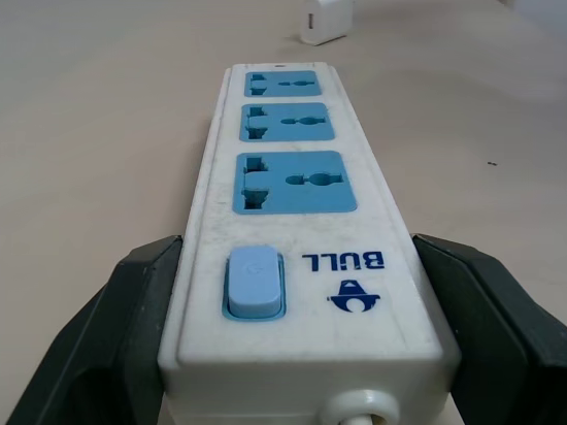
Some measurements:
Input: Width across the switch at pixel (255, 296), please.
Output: ~1.1 centimetres
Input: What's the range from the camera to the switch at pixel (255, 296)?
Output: ~8.0 centimetres
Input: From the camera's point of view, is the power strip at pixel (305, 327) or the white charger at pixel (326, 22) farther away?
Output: The white charger
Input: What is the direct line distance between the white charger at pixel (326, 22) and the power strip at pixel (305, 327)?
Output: ~29.7 centimetres
